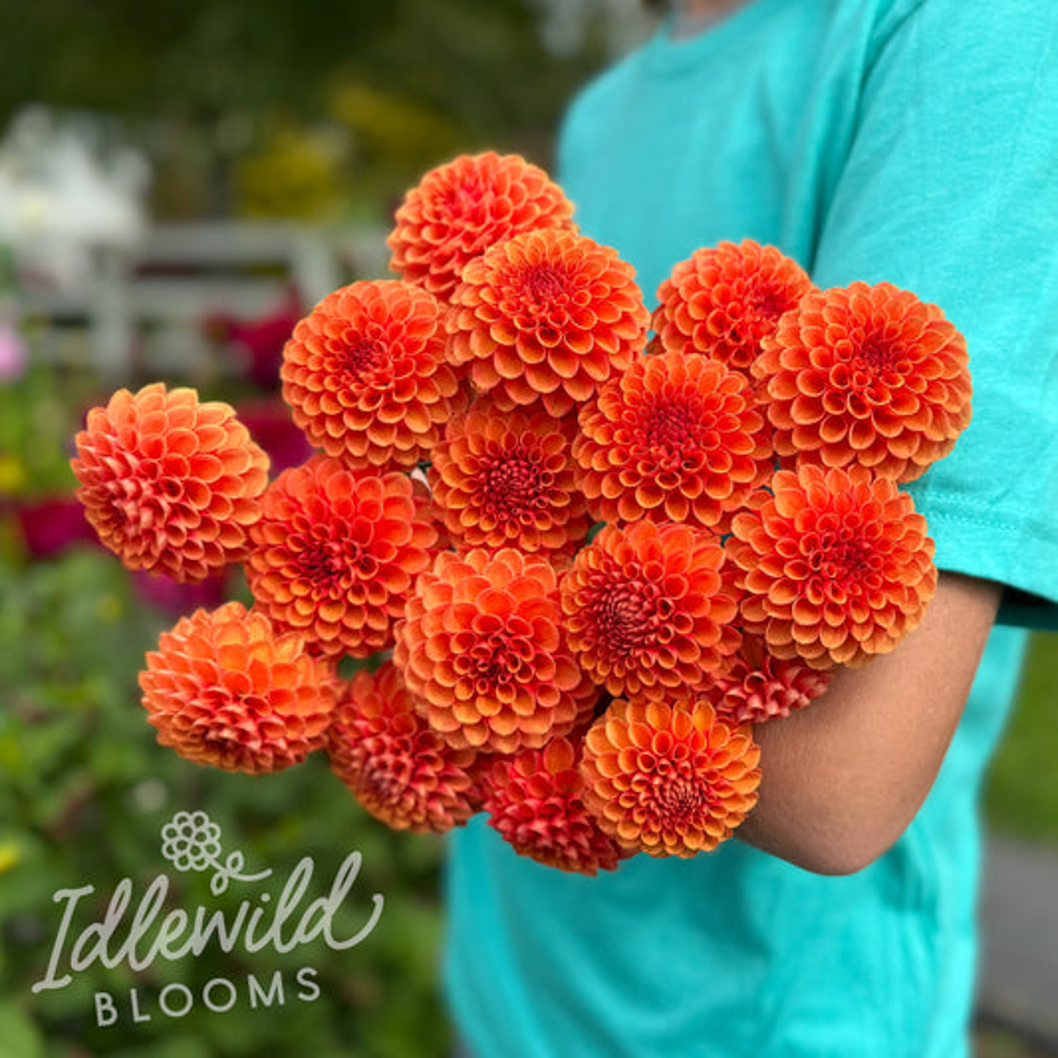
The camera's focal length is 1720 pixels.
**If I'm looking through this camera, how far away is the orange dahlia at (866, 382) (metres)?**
0.518m

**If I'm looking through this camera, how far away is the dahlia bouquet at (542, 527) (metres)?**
0.552m

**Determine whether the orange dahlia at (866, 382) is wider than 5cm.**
yes

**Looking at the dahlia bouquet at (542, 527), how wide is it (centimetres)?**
26.3cm

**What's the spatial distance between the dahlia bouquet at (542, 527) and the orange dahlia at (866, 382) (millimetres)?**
111mm

